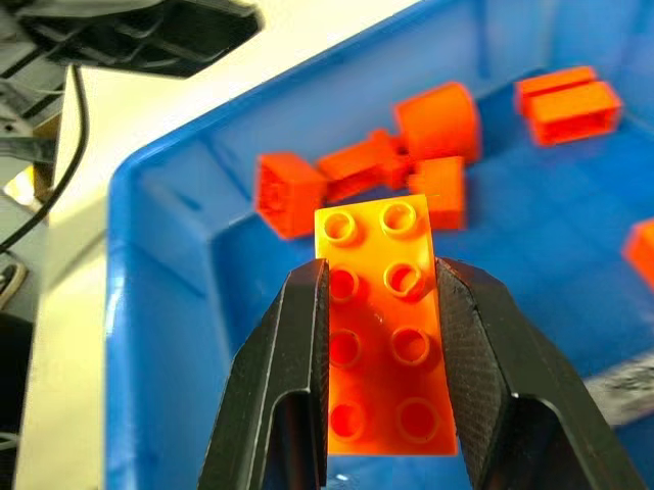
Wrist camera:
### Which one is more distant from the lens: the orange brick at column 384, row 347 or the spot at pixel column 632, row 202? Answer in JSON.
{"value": "spot at pixel column 632, row 202"}

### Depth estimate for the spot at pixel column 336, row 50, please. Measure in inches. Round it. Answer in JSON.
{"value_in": 7}

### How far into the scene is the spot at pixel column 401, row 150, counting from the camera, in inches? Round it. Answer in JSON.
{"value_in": 8}

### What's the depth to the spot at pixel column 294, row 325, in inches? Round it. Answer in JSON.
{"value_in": 3}

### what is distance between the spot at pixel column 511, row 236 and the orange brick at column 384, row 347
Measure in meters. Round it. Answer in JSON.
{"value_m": 0.10}

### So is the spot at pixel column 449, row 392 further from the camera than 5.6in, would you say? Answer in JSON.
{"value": false}

